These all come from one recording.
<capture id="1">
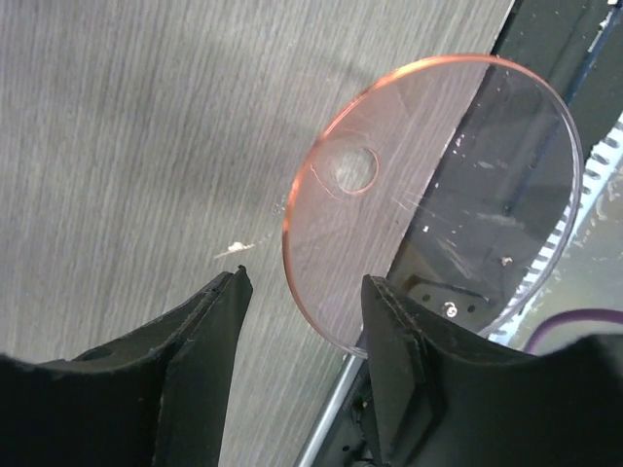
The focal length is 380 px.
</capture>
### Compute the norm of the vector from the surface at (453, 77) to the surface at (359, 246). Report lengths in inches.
4.4 in

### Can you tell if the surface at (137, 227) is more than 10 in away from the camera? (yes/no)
No

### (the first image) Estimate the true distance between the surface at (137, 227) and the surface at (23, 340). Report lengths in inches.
3.7 in

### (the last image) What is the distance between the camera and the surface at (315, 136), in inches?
8.1 in

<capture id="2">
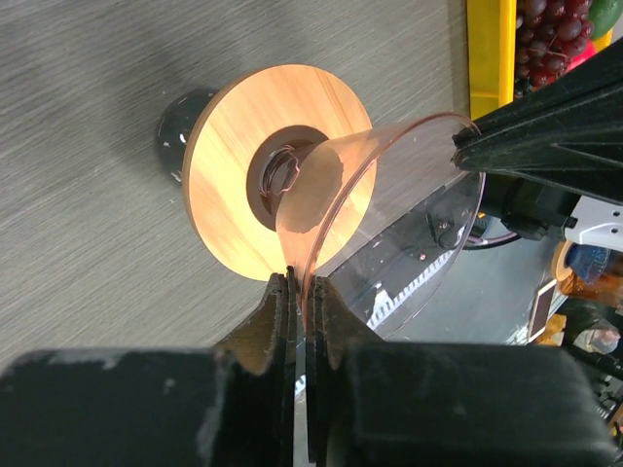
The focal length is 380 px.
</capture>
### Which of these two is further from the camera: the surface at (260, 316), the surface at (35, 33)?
The surface at (35, 33)

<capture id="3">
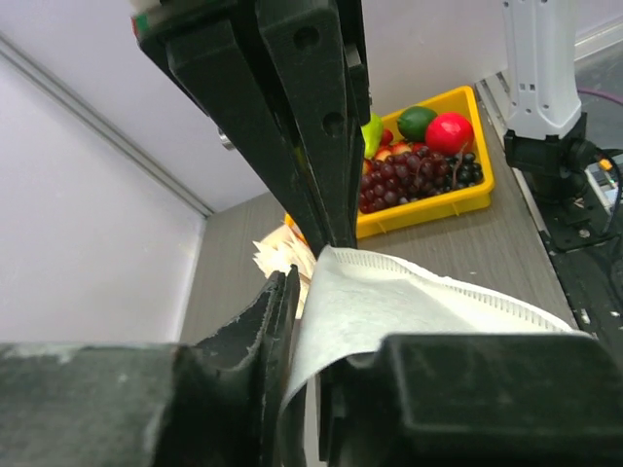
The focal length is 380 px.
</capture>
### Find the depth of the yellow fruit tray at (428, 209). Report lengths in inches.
23.7 in

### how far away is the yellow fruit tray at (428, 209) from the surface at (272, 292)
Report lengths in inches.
20.7 in

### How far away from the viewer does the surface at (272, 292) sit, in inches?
4.6 in

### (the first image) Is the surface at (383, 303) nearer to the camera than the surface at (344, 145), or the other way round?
The surface at (383, 303)

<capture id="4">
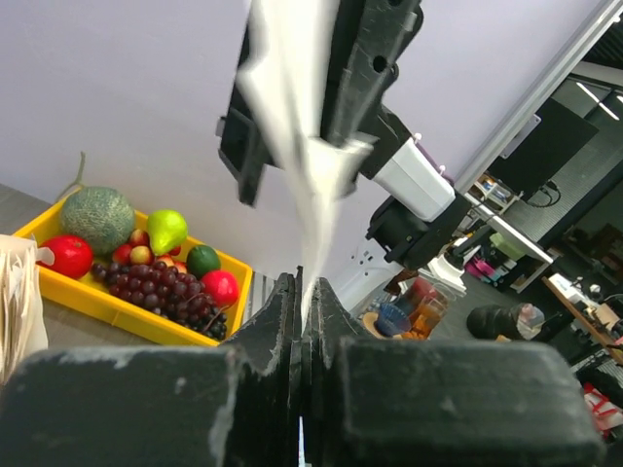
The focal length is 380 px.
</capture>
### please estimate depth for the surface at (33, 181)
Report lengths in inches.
29.3 in

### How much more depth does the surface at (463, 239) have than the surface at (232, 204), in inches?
26.3 in

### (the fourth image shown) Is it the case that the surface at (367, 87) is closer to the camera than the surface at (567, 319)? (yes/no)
Yes

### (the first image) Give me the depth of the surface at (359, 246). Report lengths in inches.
9.5 in

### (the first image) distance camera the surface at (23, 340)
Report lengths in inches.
8.3 in

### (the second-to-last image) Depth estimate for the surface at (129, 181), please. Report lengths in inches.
34.3 in

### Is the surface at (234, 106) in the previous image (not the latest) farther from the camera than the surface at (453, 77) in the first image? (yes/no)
No

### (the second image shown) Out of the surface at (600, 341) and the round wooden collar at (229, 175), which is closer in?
The round wooden collar at (229, 175)

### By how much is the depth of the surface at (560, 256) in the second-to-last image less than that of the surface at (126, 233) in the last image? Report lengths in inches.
6.6 in

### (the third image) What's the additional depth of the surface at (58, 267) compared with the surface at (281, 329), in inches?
23.1 in

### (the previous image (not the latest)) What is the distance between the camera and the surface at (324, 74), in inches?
4.7 in

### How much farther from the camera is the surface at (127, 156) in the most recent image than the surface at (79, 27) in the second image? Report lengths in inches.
19.4 in

